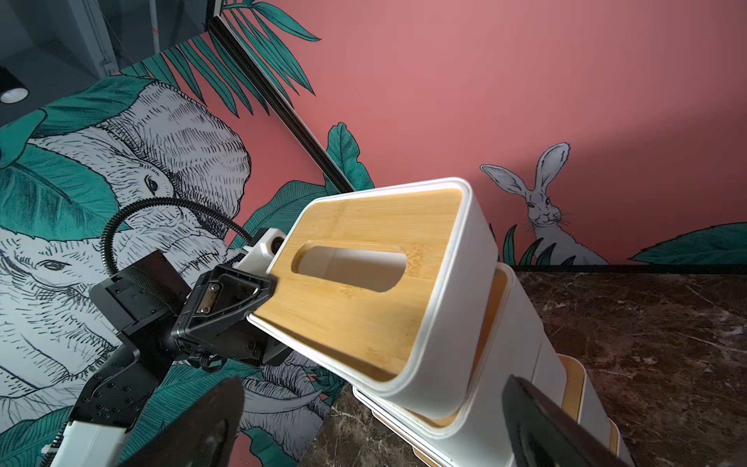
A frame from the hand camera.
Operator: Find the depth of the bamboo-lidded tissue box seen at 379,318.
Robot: Roughly 145 mm.
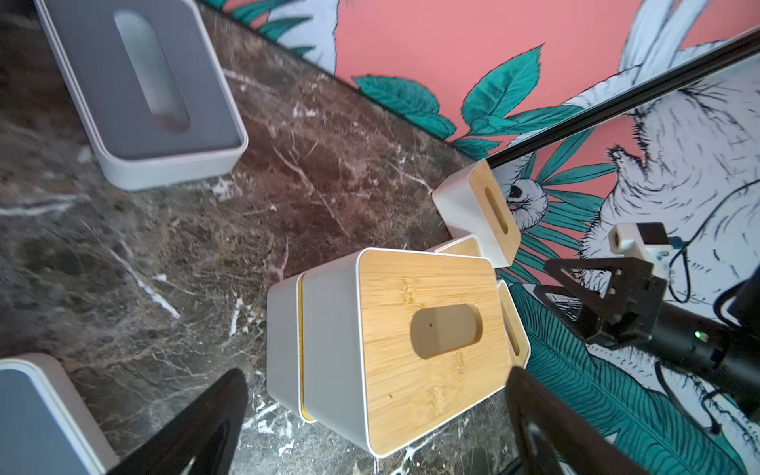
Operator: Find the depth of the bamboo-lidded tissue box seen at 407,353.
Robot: Roughly 202 mm.
